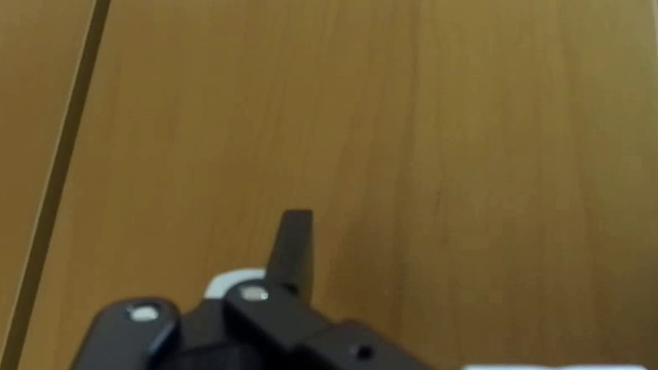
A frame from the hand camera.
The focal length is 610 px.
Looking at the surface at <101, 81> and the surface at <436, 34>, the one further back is the surface at <101, 81>.
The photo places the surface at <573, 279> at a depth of 14 centimeters.
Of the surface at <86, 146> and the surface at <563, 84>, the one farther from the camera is the surface at <86, 146>.
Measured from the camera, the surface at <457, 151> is 17 centimeters away.
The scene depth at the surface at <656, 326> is 13 centimeters.
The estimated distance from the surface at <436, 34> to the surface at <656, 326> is 10 centimeters.
